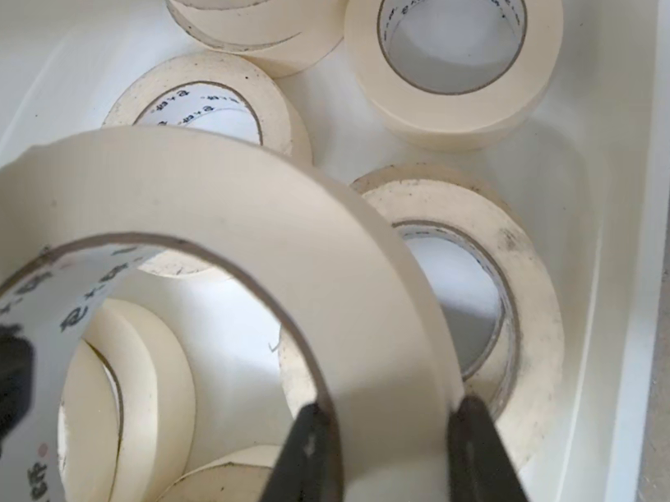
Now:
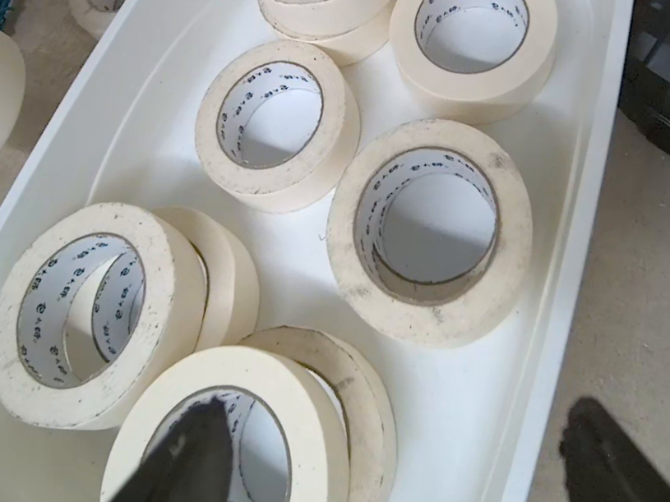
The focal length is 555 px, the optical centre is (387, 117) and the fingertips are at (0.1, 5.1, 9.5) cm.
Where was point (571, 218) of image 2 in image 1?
[619, 318]
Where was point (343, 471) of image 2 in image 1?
out of view
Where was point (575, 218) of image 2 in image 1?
[632, 327]
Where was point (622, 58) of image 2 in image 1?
out of view
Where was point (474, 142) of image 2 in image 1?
[475, 213]
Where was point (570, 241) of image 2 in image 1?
[626, 358]
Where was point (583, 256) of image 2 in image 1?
[647, 379]
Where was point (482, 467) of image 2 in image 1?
out of view
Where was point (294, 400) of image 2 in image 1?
out of view
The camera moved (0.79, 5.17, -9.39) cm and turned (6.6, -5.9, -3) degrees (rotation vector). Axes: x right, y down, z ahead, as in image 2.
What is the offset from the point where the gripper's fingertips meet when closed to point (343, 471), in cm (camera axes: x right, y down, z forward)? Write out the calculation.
In image 1: out of view, so can't triangulate
Estimated depth ≈ 27.4 cm
Right of the camera ≈ -2.2 cm
Down from the camera ≈ 16.3 cm
Offset = (right, down, depth) - fingertips = (-2.2, 16.3, 27.4) - (0.1, 5.1, 9.5) = (-2.3, 11.2, 17.9) cm
Would the fingertips close on that exact spot? no
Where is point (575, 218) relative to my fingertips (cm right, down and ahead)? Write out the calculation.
In image 1: (632, 327)
Lens distortion: small
Without the rotation = (632, 327) rotated by (-6.6, 5.9, 3) degrees = (706, 434)
Shift in y = 434 - 218 = 216 px
Pixels from centre = 434 - 117 = 317 px
Depth = (focal length × move down - pixels from centre × move ahead) / shift = (555 × 5.17 - 317 × (-9.39)) / 216 = (2869.35 - (-2976.63)) / 216 = 5845.98 / 216 = 27.1 cm
Right of the camera ≈ 9.2 cm
Down from the camera ≈ 4.6 cm
Offset = (right, down, depth) - fingertips = (9.2, 4.6, 27.1) - (0.1, 5.1, 9.5) = (9.1, -0.5, 17.6) cm
Would the fingertips close on that exact spot? no
